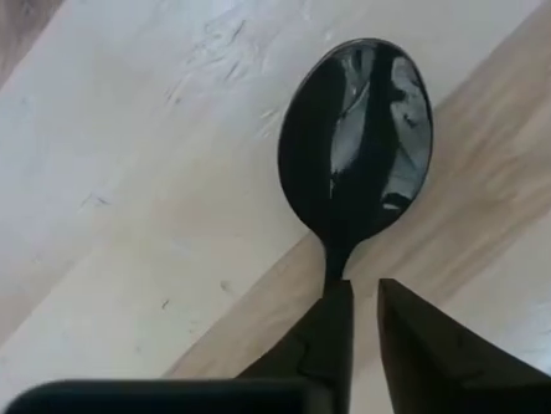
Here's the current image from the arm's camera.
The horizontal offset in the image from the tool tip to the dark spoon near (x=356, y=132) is 0.4 cm left.
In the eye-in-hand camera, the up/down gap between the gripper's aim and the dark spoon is 4.4 cm up.
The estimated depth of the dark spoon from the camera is 9.9 cm.
